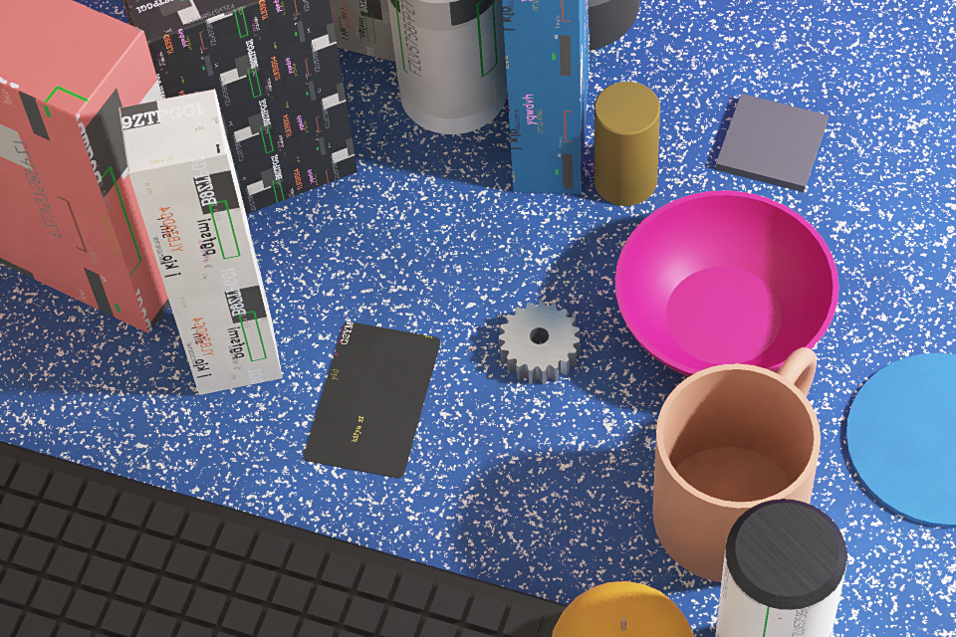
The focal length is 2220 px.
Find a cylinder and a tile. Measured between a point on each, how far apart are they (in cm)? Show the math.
Cylinder: pixel (626, 142), depth: about 117.3 cm
Tile: pixel (772, 142), depth: about 123.5 cm
Difference in the image plane: about 8.5 cm
Depth difference = 123.5 - 117.3 = 6.2 cm
Total distance = sqrt(difference in the image plane^2 + depth difference^2) = sqrt(8.5^2 + 6.2^2) = 10.5 cm
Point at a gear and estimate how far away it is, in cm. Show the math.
Pixel: (546, 353)
Opposite edges: (499, 344), (578, 341)
Span in pixels = sqrt((578 - 499)^2 + (344 - 341)^2) = 79 px
True span: about 4.2 cm
Depth = focal length * true span / span in pixels = 2220 * 4.2 / 79 = 118.0 cm
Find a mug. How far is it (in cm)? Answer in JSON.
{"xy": [731, 454], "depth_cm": 113.8}
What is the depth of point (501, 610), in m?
1.085
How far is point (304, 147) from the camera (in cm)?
120.6
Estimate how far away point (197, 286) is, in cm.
108.7
